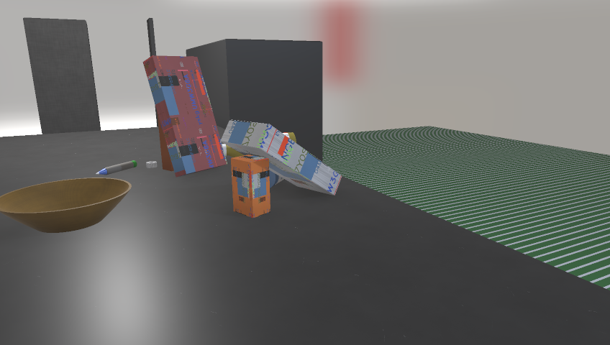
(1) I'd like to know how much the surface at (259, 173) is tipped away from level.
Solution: 90 degrees
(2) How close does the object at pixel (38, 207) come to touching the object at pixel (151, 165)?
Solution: 26.3cm
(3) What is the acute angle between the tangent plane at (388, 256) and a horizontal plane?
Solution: 0 degrees
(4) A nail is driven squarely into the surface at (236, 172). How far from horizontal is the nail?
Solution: 0 degrees
